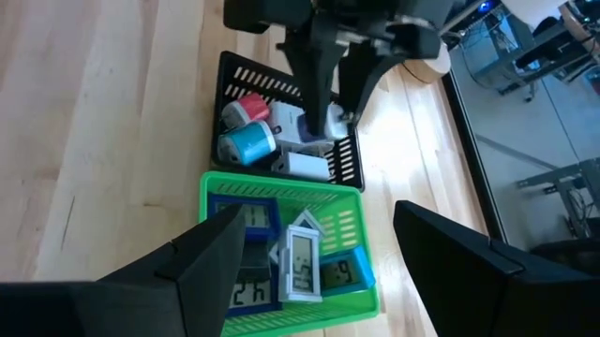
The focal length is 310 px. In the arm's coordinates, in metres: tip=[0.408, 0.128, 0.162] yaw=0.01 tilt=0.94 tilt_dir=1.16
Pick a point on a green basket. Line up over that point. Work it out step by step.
Green basket: at (332, 201)
Going straight down, the gripper lands at: (207, 276)
Gap right in the picture ~ 0.106 m
Gap up in the picture ~ 0.073 m
Picture right, in the arm's axes = (cos(yaw), sin(yaw)) = (cos(0.01), sin(0.01)) = (1.000, 0.010)
Picture up, in the arm's axes = (-sin(yaw), cos(yaw)) = (-0.010, 1.000)
Move = gap right * picture right + gap up * picture up = 0.106 * (1.000, 0.010) + 0.073 * (-0.010, 1.000) = (0.105, 0.074) m
Target = tip + move = (0.408, 0.128) + (0.105, 0.074) = (0.513, 0.202) m
Distance to move = sqrt(0.105**2 + 0.074**2) = 0.128 m
Lined up before moving (within 0.02 m)? 0.128 >= 0.02, so no
